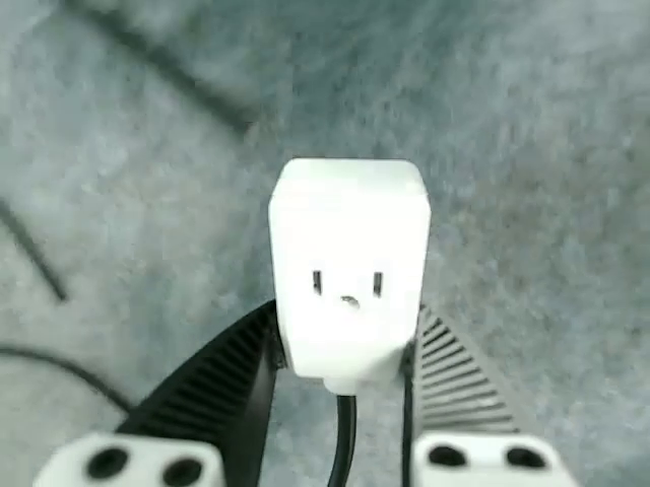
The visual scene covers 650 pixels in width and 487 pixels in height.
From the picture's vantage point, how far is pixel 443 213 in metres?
0.152

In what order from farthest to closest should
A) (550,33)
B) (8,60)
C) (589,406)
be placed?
(589,406)
(8,60)
(550,33)

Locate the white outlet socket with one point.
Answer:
[350,268]

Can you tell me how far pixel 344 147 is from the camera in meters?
0.147

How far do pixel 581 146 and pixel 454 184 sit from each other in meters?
0.038

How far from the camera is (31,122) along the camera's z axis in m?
0.157

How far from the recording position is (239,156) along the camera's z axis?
151mm

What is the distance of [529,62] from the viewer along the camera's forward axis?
5.18 inches

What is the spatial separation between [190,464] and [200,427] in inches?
0.42

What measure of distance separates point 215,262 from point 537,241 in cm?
11.2

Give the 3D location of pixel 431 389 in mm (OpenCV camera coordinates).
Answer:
(21, 29, 91)

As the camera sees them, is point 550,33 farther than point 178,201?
No

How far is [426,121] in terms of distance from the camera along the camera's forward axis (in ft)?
0.463

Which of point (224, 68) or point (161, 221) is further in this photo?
point (161, 221)

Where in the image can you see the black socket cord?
[344,441]

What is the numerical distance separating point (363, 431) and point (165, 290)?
9.9 cm

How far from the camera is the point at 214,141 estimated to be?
15.0 centimetres

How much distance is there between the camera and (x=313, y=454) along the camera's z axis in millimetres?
198

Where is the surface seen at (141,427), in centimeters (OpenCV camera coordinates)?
(-3.2, 3.2, 8.1)
